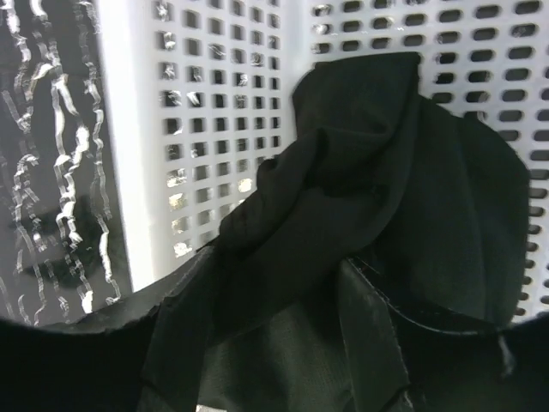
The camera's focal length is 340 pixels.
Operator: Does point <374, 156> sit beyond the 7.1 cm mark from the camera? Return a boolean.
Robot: true
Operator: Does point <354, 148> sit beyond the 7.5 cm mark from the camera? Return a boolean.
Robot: true
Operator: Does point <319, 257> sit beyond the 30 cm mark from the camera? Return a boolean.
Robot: false
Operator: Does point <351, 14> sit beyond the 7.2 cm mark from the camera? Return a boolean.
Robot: true
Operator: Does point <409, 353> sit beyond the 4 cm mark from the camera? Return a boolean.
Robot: true
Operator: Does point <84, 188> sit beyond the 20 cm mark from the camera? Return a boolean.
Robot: true
